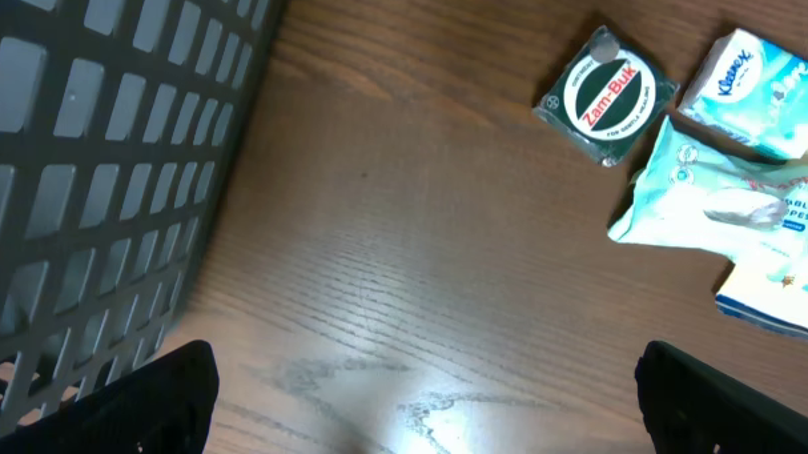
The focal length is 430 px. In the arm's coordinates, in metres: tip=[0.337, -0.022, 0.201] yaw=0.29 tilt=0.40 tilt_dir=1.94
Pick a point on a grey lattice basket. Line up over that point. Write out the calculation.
Grey lattice basket: pixel (131, 49)
Spot straight below the gripper: (431, 245)
Gap right in the image ≈ -0.107 m
Gap up in the image ≈ 0.088 m
Image right, in the arm's axes = (cos(yaw), sin(yaw)) = (cos(0.29), sin(0.29)) = (0.958, 0.286)
Image up, in the arm's axes = (-sin(yaw), cos(yaw)) = (-0.286, 0.958)
Move = gap right × image right + gap up × image up = -0.107 × (0.958, 0.286) + 0.088 × (-0.286, 0.958) = (-0.128, 0.054) m
Target = tip + move = (0.337, -0.022) + (-0.128, 0.054) = (0.209, 0.032) m
Distance to move = √((-0.128)² + 0.054²) = 0.139 m
Lined up to begin with (within 0.02 m)? 0.139 ≥ 0.02, so no
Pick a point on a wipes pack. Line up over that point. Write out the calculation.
Wipes pack: pixel (760, 95)
Spot straight below the gripper: (431, 245)
Gap right in the image ≈ 0.197 m
Gap up in the image ≈ 0.098 m
Image right, in the arm's axes = (cos(yaw), sin(yaw)) = (cos(0.29), sin(0.29)) = (0.958, 0.286)
Image up, in the arm's axes = (-sin(yaw), cos(yaw)) = (-0.286, 0.958)
Move = gap right × image right + gap up × image up = 0.197 × (0.958, 0.286) + 0.098 × (-0.286, 0.958) = (0.161, 0.150) m
Target = tip + move = (0.337, -0.022) + (0.161, 0.150) = (0.498, 0.128) m
Distance to move = √(0.161² + 0.150²) = 0.220 m
Lined up to begin with (within 0.02 m)? 0.220 ≥ 0.02, so no
